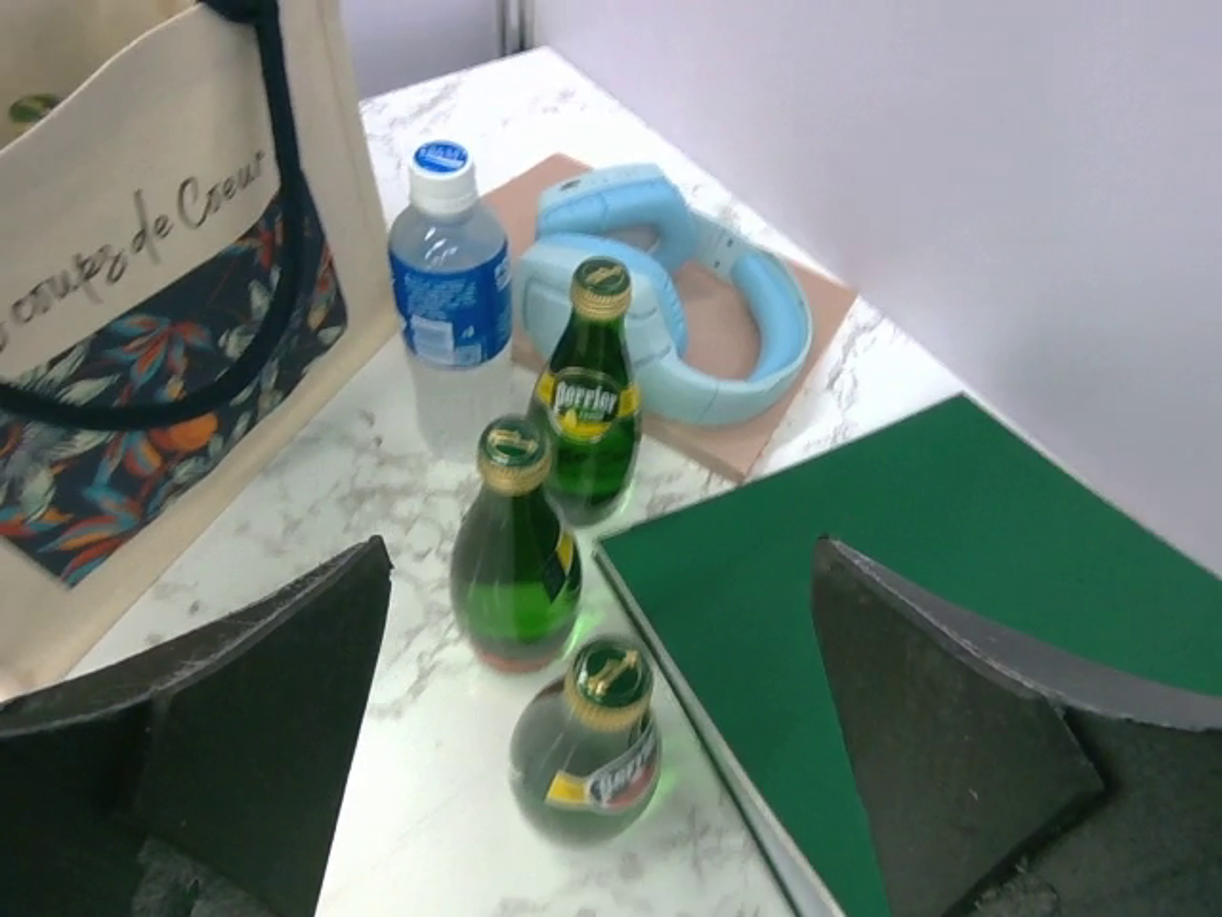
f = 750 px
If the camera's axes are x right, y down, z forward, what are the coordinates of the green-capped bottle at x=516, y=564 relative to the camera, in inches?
(-1.5, 1.8, 12.7)
